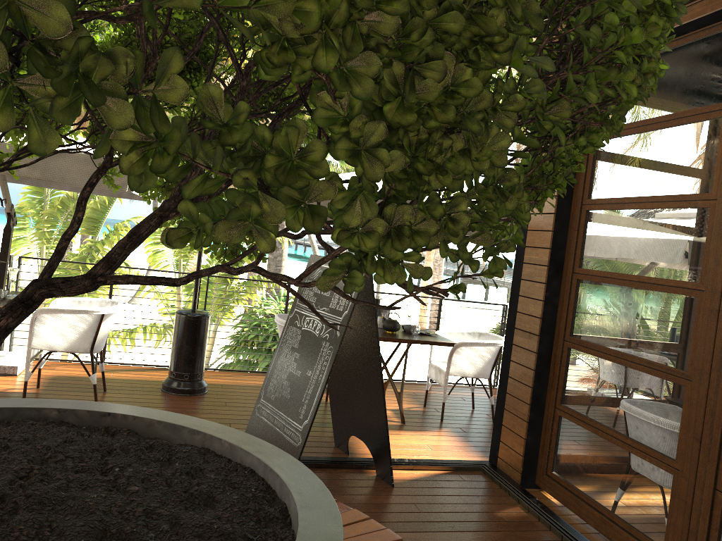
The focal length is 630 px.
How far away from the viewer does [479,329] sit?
101 feet

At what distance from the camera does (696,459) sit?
298 centimetres

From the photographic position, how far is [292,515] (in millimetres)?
1601

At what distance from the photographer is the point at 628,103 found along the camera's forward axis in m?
1.06

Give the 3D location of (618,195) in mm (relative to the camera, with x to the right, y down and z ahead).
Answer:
(1554, -382, 3780)

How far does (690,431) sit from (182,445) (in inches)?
95.0

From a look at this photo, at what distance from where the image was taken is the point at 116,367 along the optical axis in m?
6.15

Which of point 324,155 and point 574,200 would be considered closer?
point 324,155

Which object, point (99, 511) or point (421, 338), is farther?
point (421, 338)

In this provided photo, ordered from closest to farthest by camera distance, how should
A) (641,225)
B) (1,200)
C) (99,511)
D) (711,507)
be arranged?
(99,511), (1,200), (711,507), (641,225)

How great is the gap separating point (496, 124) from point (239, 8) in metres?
0.29

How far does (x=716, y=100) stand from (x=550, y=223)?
4.24 ft

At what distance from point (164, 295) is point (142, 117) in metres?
13.3

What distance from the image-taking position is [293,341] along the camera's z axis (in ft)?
13.6

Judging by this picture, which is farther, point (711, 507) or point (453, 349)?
point (453, 349)

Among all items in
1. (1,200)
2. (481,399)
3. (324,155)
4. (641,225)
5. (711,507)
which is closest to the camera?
(324,155)

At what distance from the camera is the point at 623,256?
3.67 m

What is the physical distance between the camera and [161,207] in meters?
1.35

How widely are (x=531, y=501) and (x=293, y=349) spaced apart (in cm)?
179

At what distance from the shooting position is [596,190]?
3985mm

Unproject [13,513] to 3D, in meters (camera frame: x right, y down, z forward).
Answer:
(-0.76, 0.56, 1.37)

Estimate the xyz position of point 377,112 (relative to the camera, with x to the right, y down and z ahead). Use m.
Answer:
(0.01, -0.12, 0.50)

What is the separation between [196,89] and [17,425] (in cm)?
131
